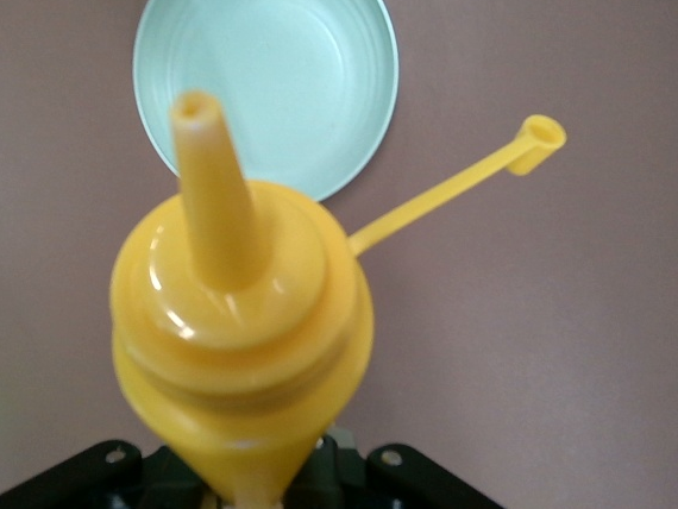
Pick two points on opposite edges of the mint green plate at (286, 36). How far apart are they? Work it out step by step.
Physical size ≈ 19.7 cm
Opposite edges: (133, 76), (397, 76)
Size in the image = 397 − 133 = 264 px
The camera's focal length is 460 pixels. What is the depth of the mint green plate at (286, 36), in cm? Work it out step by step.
Distance from the camera = focal length × physical size / size in the image = 460 × 19.7 / 264 = 34.3 cm
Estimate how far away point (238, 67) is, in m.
0.36
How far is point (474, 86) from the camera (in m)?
0.33
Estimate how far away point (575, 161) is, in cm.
33.4
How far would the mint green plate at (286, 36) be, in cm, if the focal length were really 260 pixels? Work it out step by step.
Distance from the camera = focal length × physical size / size in the image = 260 × 19.7 / 264 = 19.4 cm
